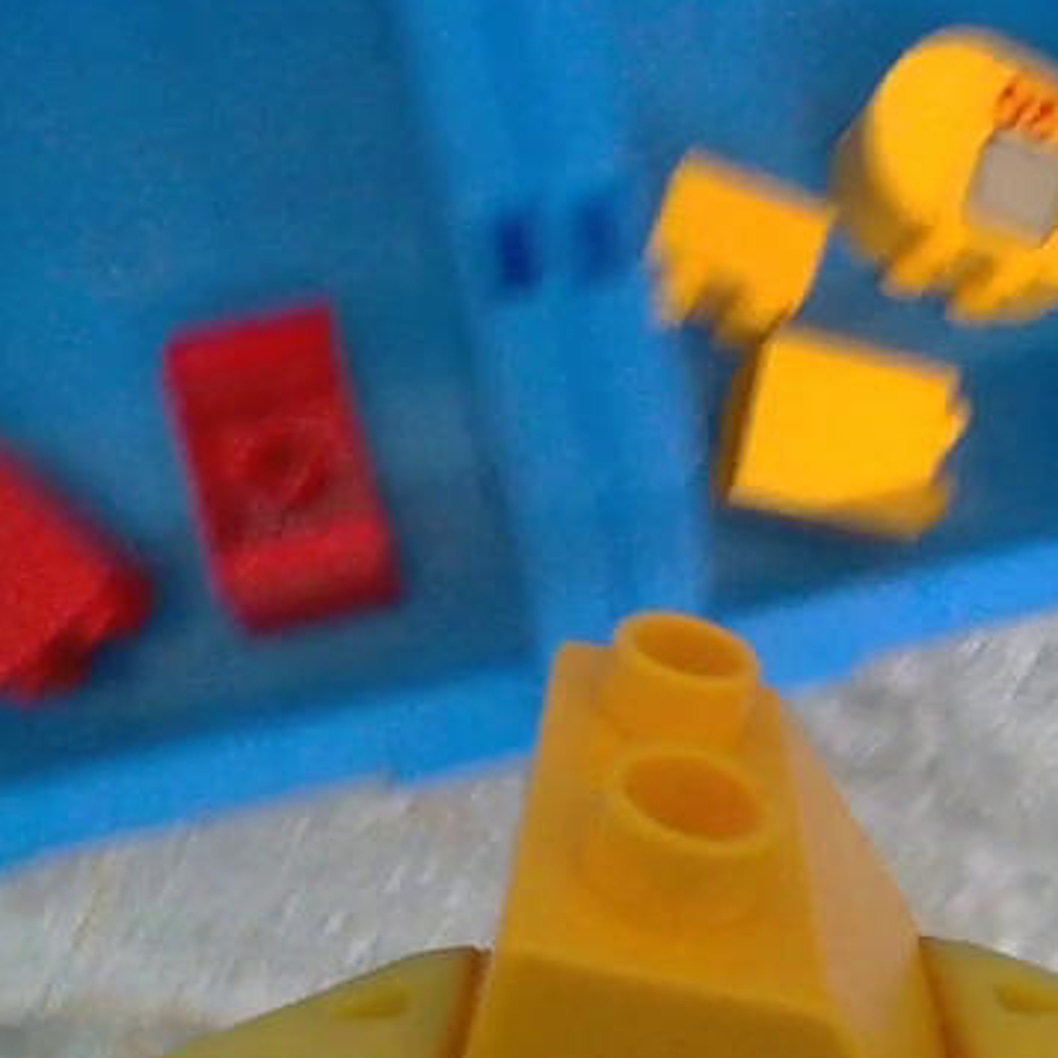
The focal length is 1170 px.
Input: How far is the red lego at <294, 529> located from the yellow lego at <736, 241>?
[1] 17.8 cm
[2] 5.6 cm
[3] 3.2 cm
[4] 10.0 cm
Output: 4
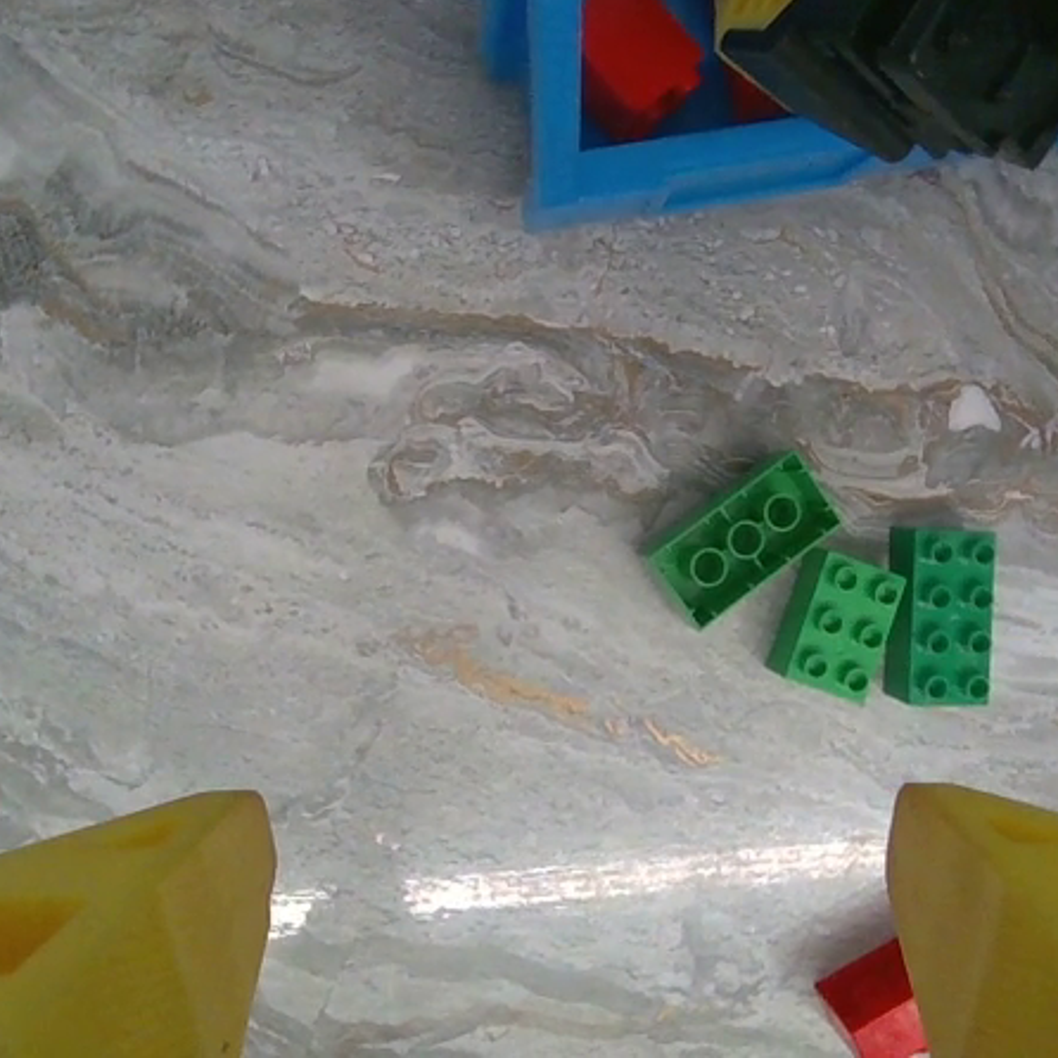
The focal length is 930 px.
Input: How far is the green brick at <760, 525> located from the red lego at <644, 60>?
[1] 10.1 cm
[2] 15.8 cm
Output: 2
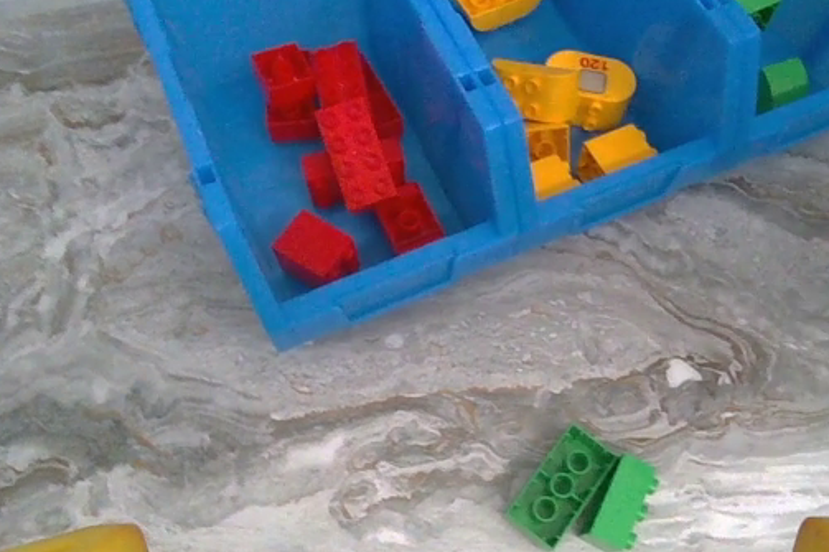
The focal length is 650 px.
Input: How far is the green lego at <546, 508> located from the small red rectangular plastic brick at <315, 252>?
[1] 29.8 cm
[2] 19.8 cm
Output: 2
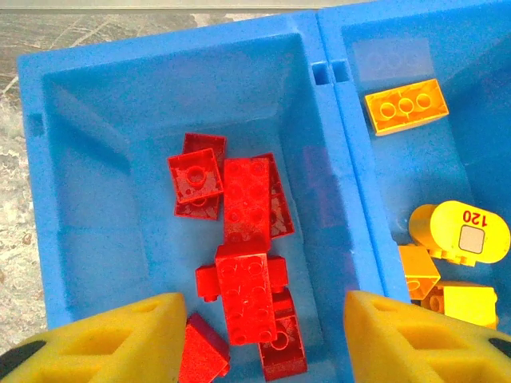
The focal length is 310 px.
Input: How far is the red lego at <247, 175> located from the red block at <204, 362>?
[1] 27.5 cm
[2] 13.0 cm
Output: 2
